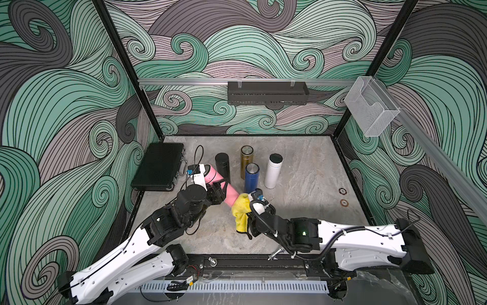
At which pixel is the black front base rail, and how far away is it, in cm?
(225, 263), 76.1 cm
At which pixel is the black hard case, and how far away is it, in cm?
(158, 157), 105.3 cm
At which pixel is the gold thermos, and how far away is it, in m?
(247, 152), 0.866 m
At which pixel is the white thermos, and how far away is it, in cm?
(275, 161), 83.0 cm
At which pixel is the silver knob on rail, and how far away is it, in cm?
(213, 262), 72.5 cm
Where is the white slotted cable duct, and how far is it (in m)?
(140, 287), 0.703 m
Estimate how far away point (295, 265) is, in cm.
76.1
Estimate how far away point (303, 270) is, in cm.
74.3
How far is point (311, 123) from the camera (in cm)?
122.0
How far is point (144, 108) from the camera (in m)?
1.077
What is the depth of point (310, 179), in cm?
102.5
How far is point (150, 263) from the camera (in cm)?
58.2
